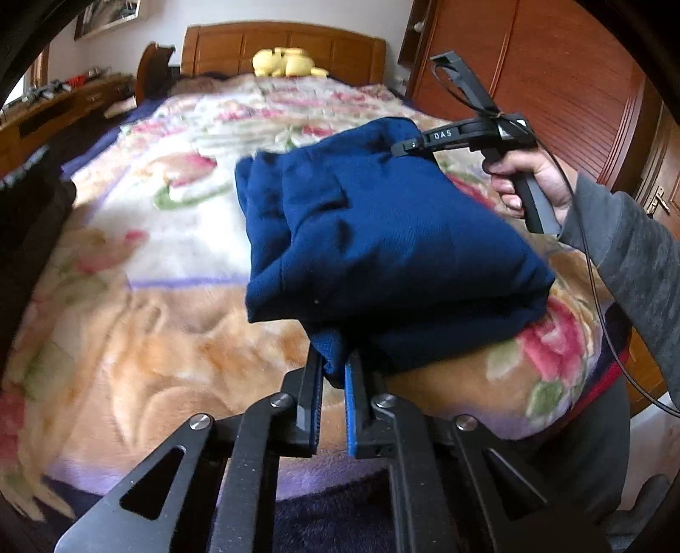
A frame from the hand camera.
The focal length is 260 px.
- Tell me how far into the scene the spot at pixel x=129, y=300 sits, measured from the camera. Report lengths in inches. Roughly is fine. Use a full sentence.
- The distance from the camera to the spot at pixel x=129, y=300 is 6 in.
- Next, the distance between the spot at pixel x=204, y=354 and the spot at pixel x=129, y=300. Report lengths in inches. Roughly is fine. Use a full sentence.
- The distance from the spot at pixel x=204, y=354 to the spot at pixel x=129, y=300 is 3 in.
- Which of the two, the spot at pixel x=348, y=93 or the spot at pixel x=207, y=458, is further from the camera? Use a full sentence.
- In this photo, of the spot at pixel x=348, y=93 and the spot at pixel x=207, y=458, the more distant one is the spot at pixel x=348, y=93.
- Relative to the camera, is the spot at pixel x=355, y=80 nearer than the spot at pixel x=140, y=220? Reply YES or NO.
- NO.
- How far is the spot at pixel x=207, y=458 away from the spot at pixel x=505, y=416? Report lengths in inches. Roughly is fine. Use a full sentence.
- Going straight from the spot at pixel x=207, y=458 to the spot at pixel x=505, y=416 covers 7 in.
